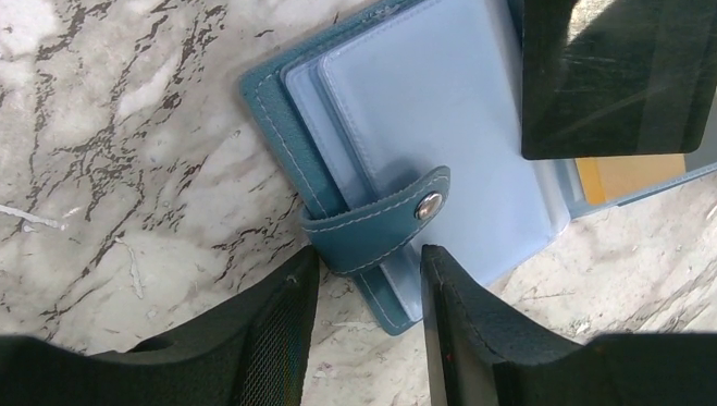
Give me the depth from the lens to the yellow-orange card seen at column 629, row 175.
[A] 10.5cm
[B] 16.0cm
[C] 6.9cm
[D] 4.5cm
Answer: [B]
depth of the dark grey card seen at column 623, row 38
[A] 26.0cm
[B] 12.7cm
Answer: [B]
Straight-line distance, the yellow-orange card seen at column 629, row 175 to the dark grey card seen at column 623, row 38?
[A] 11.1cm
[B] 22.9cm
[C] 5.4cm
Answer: [C]
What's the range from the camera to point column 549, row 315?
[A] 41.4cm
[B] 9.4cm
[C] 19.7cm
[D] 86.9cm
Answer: [C]
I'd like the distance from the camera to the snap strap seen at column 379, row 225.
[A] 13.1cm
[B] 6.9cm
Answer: [A]
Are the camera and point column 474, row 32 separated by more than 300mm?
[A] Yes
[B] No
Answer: [B]
